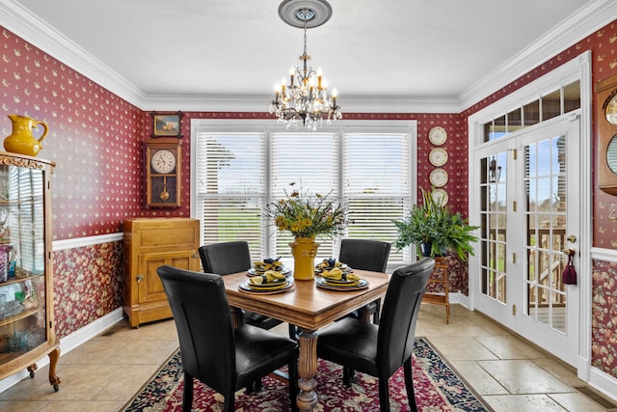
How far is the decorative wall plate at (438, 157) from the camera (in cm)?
440.2
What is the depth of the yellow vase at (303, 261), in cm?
236.9
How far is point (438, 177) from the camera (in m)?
4.391
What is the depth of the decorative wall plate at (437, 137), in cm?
440.6
